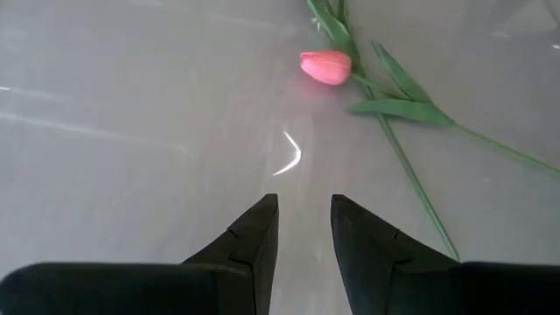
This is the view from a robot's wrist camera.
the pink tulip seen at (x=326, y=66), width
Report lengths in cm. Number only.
2.9
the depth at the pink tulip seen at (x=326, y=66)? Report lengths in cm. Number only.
25.4
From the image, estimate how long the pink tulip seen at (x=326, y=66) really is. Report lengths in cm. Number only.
4.5
